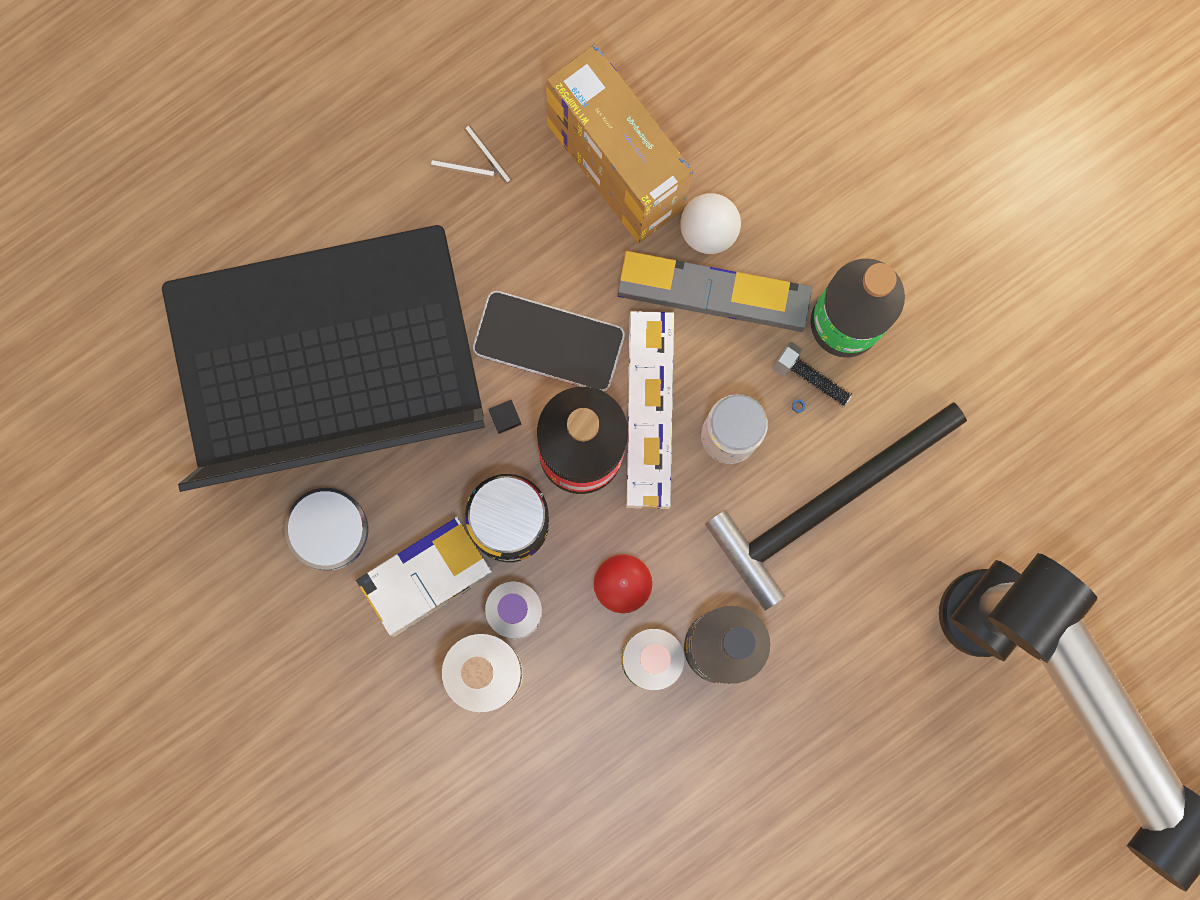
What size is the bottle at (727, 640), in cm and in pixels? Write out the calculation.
Physical span ~ 7.4 cm
Edge pixels: (727, 606), (727, 683)
Apparent span = 683 - 606 = 77 px
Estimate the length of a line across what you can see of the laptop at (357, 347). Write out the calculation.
Physical span ~ 30.3 cm
Edge pixels: (181, 384), (464, 325)
Apparent span = sqrt((464 - 181)**2 + (384 - 325)**2) = 289 px
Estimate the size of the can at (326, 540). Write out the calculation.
Physical span ~ 8.5 cm
Edge pixels: (326, 488), (326, 570)
Apparent span = 570 - 488 = 82 px
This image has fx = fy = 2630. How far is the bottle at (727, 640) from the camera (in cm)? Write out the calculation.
Depth = focal length * physical span / apparent span = 2630 * 7.4 / 77 = 252.8 cm
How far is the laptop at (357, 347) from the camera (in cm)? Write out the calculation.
Depth = focal length * physical span / apparent span = 2630 * 30.3 / 289 = 275.7 cm
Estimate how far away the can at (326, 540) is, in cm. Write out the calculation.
Depth = focal length * physical span / apparent span = 2630 * 8.5 / 82 = 272.6 cm
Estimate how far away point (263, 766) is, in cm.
273.2
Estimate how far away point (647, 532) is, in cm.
275.8
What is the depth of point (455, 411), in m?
2.755
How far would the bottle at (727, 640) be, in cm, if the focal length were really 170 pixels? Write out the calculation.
Depth = focal length * physical span / apparent span = 170 * 7.4 / 77 = 16.3 cm
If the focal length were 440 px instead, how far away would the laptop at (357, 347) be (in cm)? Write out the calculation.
Depth = focal length * physical span / apparent span = 440 * 30.3 / 289 = 46.1 cm
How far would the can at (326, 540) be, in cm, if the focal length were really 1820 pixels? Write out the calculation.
Depth = focal length * physical span / apparent span = 1820 * 8.5 / 82 = 188.7 cm
